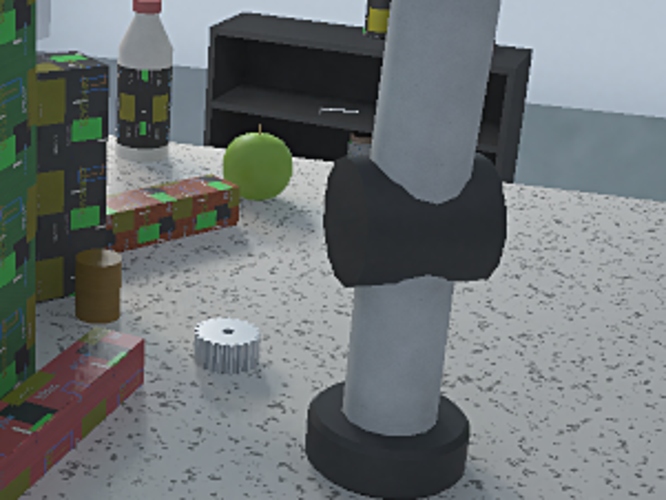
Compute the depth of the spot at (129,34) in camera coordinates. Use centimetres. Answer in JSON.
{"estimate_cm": 133.8}
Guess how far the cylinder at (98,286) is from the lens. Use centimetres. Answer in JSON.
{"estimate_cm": 97.7}
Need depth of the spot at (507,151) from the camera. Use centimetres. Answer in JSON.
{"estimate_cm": 258.5}
